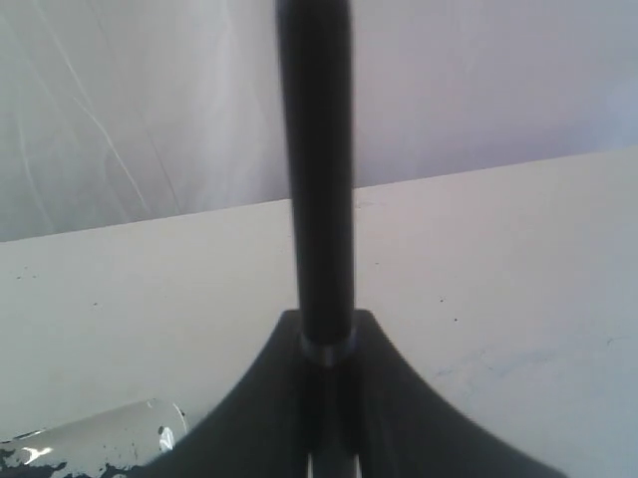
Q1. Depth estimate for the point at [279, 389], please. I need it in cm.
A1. about 8.4 cm

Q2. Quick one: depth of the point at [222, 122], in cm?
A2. about 61.7 cm

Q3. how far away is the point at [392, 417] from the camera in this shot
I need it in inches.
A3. about 2.9 in

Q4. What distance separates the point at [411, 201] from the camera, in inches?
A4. about 21.2 in

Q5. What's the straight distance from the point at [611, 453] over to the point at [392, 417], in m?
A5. about 0.299 m

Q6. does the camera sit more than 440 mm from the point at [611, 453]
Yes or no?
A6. no

